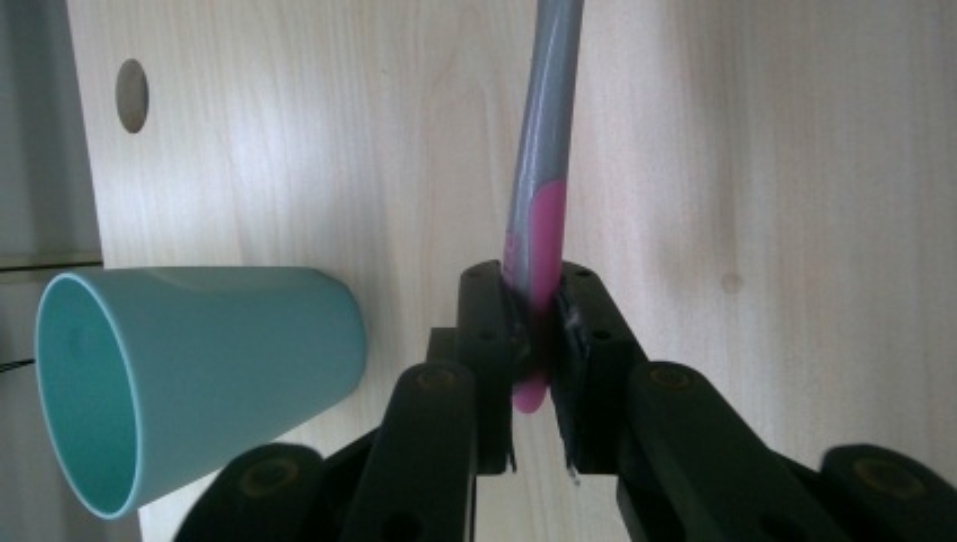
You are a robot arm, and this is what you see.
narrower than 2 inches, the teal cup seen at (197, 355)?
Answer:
no
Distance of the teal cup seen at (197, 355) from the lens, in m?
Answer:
0.162 metres
